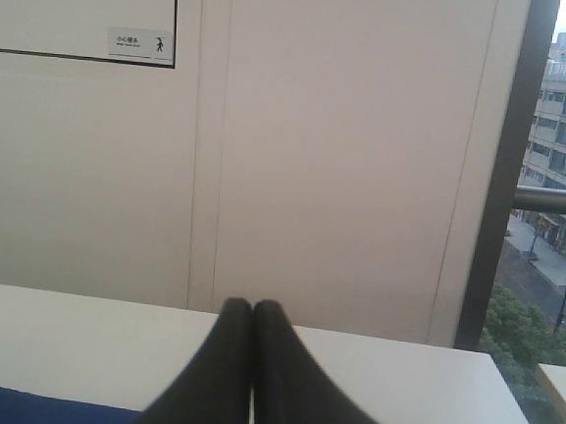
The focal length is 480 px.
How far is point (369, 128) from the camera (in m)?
0.883
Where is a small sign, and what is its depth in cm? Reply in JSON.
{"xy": [150, 46], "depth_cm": 88.5}
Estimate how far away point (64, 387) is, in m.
0.599
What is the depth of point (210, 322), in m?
0.769
